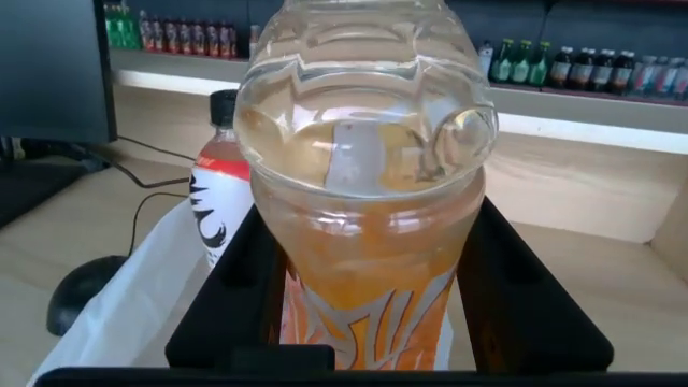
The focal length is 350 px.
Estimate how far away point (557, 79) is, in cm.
155.5
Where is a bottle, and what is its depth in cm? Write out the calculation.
Position in the image: (560, 70)
Endpoints: (555, 87), (567, 47)
Size in the image = √((567 − 555)² + (87 − 47)²) = 42 px
Real size ≈ 17.7 cm
Depth = focal length × real size ÷ size in the image = 350 × 17.7 ÷ 42 = 147.5 cm
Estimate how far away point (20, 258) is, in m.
0.39
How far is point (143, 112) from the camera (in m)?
0.58
